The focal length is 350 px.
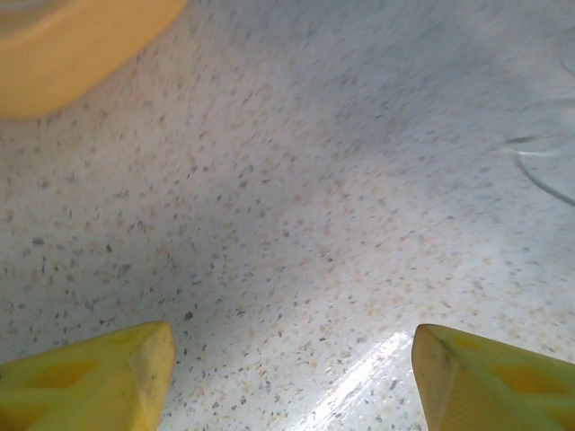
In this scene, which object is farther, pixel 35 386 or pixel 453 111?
pixel 453 111

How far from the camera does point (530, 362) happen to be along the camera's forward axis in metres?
0.070

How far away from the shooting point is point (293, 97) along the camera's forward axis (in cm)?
20.5

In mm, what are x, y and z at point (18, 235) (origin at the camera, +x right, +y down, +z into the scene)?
(-119, 9, 153)

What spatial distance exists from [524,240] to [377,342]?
0.124m

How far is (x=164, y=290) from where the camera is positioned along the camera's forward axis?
0.163 metres

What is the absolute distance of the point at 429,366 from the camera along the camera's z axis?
0.276ft

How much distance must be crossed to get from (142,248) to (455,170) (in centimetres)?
19.1

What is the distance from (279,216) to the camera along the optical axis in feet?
0.609

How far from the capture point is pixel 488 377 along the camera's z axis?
64mm

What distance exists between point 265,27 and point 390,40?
8.6 cm

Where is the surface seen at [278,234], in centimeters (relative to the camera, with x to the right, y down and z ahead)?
(-0.4, 1.0, 18.3)

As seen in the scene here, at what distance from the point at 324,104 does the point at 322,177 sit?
4.6 centimetres

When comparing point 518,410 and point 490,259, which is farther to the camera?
point 490,259

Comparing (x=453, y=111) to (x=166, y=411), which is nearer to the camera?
(x=166, y=411)

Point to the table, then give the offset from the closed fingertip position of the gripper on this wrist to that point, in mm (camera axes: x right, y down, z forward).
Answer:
(296,180), offset (4, -53, 100)

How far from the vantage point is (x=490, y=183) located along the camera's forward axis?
227 millimetres

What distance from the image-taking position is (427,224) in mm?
208
